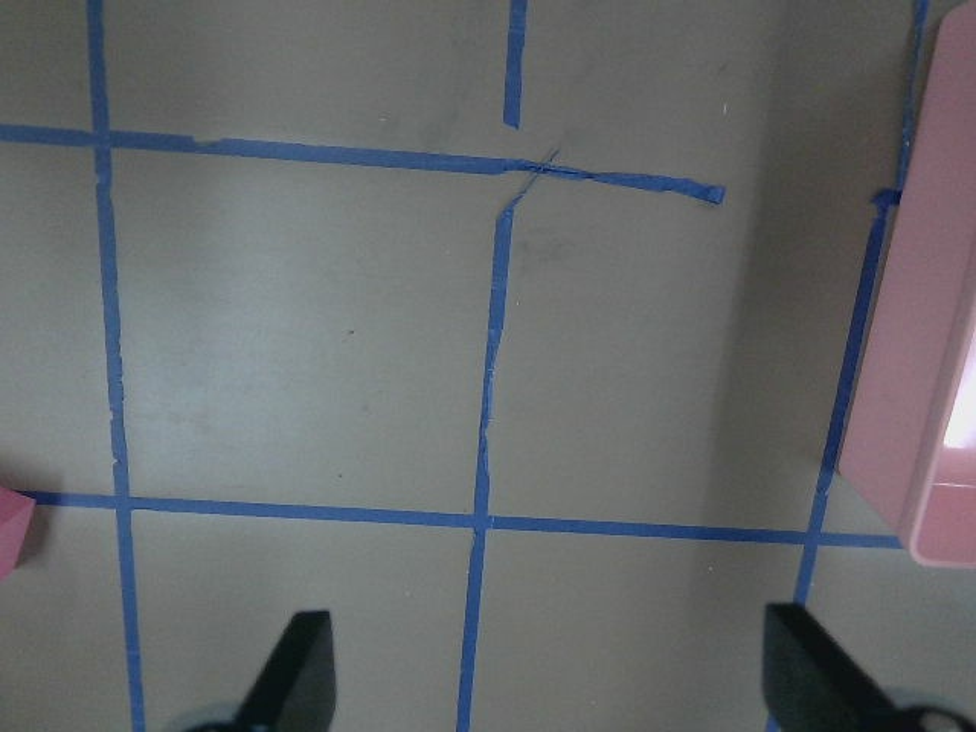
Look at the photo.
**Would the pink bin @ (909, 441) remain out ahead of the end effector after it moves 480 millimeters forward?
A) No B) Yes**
A

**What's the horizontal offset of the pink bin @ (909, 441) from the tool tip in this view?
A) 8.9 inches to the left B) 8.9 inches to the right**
B

